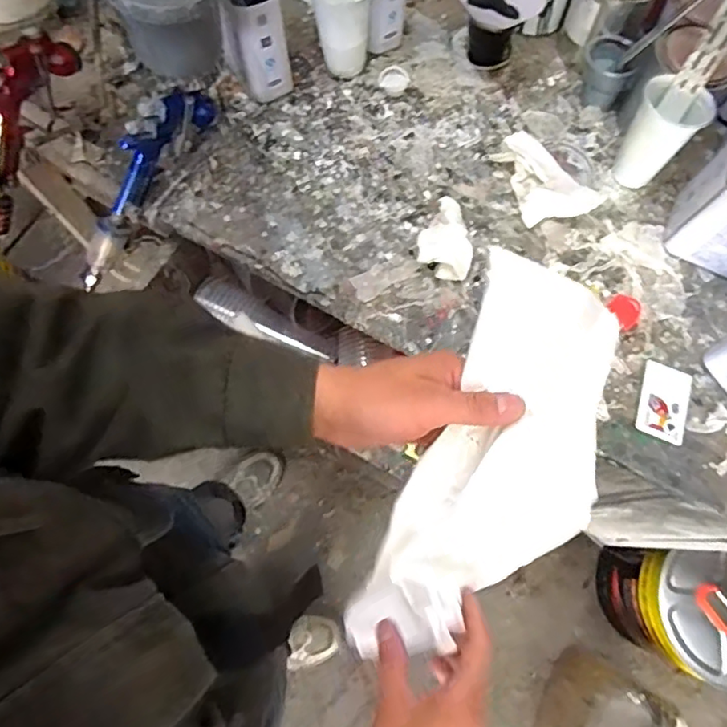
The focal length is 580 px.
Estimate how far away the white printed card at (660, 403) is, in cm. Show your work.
Edges: (669, 367), (657, 438)
Real size ≈ 8.5 cm
Size in the image = √((669 − 657)² + (438 − 367)²) = 72 px
Distance = focal length × real size ÷ size in the image = 580 × 8.5 ÷ 72 = 68.5 cm
